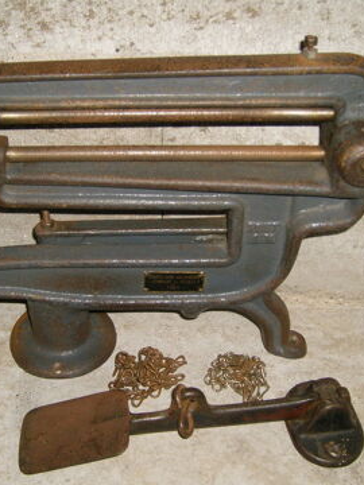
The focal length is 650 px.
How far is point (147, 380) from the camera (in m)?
0.644
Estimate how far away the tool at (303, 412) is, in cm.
58.8
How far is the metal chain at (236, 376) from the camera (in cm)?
65.3
